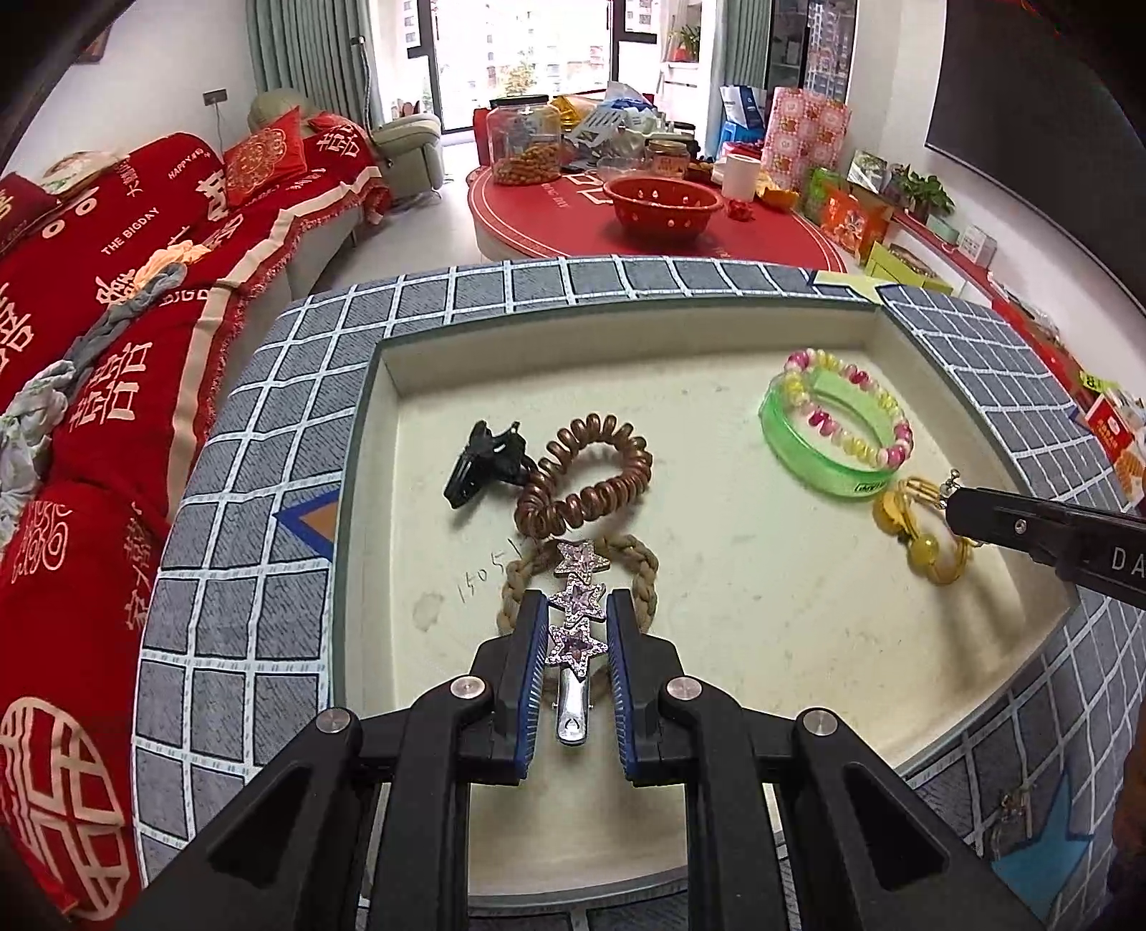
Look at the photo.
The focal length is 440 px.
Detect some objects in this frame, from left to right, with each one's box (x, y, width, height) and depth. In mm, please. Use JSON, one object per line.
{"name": "white shallow tray", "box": [334, 302, 735, 599], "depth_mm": 142}
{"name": "black hair claw clip", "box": [443, 420, 93, 89], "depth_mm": 156}
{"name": "clear plastic jar", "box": [487, 95, 75, 90], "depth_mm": 834}
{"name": "tan braided bracelet", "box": [497, 535, 162, 100], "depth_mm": 147}
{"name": "brown spiral hair tie", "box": [514, 413, 139, 127], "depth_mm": 143}
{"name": "red plastic basket", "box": [605, 175, 118, 68], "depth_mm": 501}
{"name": "green bangle", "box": [759, 367, 137, 131], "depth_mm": 164}
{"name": "pink yellow beaded bracelet", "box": [780, 348, 134, 123], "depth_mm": 170}
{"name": "yellow beaded hair tie", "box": [873, 476, 109, 109], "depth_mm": 153}

